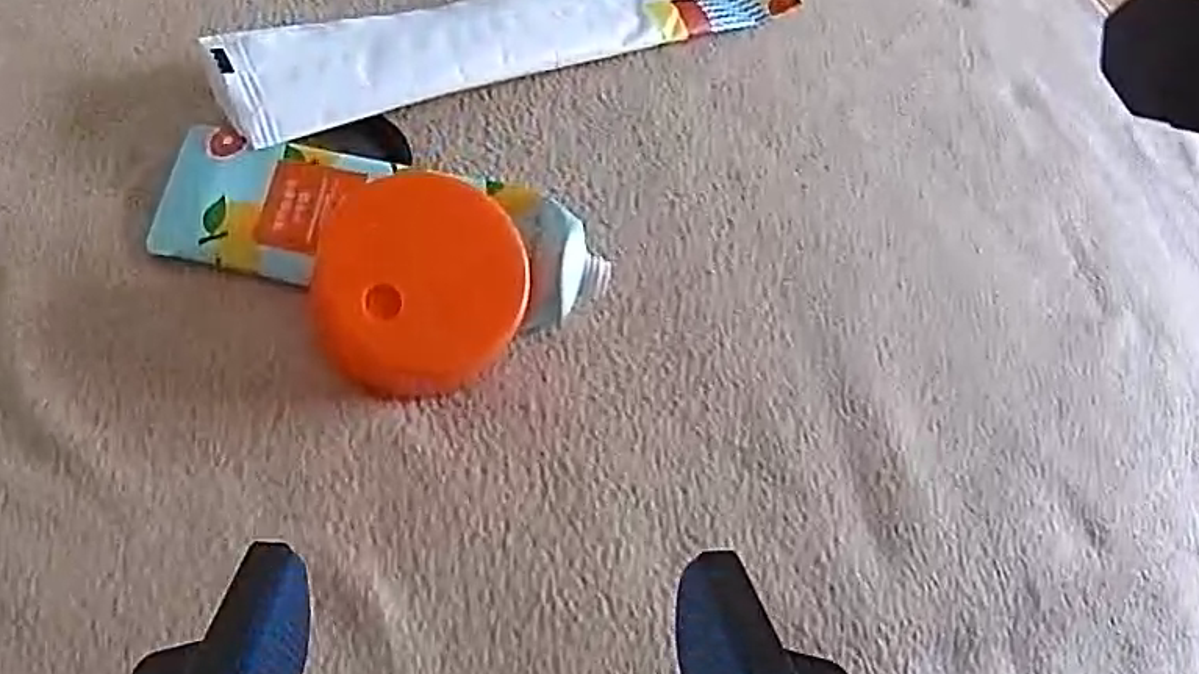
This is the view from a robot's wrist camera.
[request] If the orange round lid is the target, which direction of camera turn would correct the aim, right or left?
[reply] left
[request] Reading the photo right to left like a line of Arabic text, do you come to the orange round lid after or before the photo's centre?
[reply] after
